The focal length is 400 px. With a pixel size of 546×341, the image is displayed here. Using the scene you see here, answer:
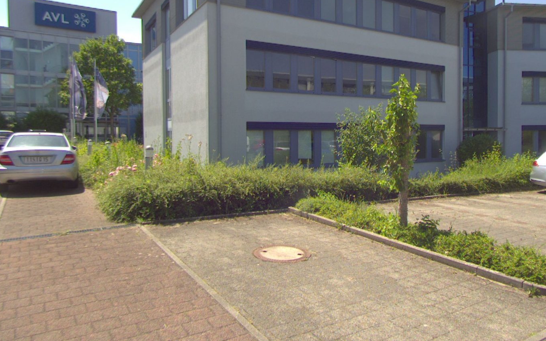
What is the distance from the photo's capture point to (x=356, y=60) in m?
18.9

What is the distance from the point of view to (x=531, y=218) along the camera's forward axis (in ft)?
25.1

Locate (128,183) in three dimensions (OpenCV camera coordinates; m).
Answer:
(-2.53, 0.21, 7.20)

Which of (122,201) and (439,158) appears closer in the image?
(122,201)

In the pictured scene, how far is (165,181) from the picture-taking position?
7.29 meters

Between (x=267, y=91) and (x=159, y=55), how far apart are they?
8.91m

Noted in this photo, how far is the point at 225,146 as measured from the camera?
1579 centimetres

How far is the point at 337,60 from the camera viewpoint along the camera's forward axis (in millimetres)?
18245

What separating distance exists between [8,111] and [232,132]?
35.8 m

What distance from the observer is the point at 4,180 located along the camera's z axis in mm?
9525

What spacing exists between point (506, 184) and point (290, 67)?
31.0 ft

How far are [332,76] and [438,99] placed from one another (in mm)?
7063

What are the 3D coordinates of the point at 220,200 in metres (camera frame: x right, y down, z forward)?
(-0.95, 0.51, 7.38)

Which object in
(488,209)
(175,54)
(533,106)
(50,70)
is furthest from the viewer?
(50,70)

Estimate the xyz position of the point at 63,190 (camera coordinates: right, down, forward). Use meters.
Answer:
(-5.22, 0.46, 10.32)

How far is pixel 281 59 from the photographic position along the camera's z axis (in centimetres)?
1694

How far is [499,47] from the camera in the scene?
2301 centimetres

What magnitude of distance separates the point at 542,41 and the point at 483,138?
8.84 m

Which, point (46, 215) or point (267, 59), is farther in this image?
point (267, 59)

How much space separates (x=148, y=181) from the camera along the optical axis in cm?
694

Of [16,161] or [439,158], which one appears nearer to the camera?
[16,161]

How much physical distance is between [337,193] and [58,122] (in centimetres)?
3872

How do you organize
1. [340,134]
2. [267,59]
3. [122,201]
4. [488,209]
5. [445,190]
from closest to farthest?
[122,201] < [488,209] < [445,190] < [340,134] < [267,59]
